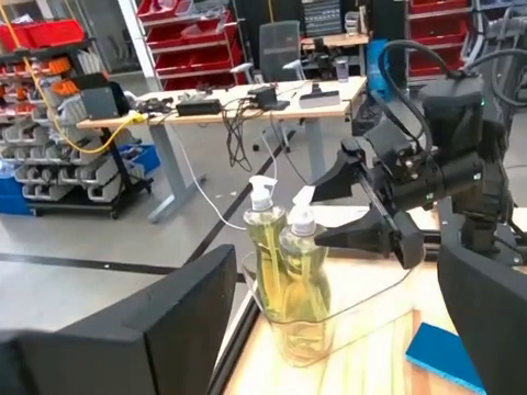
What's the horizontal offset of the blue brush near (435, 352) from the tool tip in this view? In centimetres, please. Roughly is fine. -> Right by 16 centimetres.
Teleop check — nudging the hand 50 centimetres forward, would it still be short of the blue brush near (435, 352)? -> Nope.
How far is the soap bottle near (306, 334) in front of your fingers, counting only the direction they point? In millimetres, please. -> 282 millimetres.
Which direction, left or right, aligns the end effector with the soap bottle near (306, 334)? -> Left.
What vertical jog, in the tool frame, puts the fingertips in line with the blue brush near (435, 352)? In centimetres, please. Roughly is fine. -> Down by 30 centimetres.
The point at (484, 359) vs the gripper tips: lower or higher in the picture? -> Lower.
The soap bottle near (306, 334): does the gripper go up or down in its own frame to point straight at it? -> Down.
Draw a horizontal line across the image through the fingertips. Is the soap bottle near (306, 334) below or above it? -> Below.
